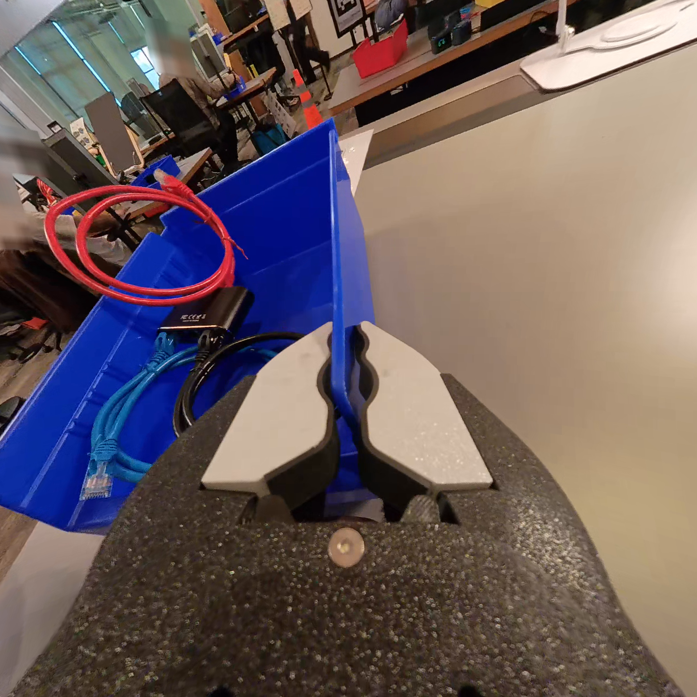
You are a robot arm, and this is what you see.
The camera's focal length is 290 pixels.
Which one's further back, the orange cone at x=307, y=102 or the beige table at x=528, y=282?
the orange cone

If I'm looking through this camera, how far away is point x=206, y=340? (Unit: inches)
about 9.4 inches

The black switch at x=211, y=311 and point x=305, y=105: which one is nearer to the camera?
the black switch at x=211, y=311

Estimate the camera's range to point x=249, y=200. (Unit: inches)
about 12.1 inches

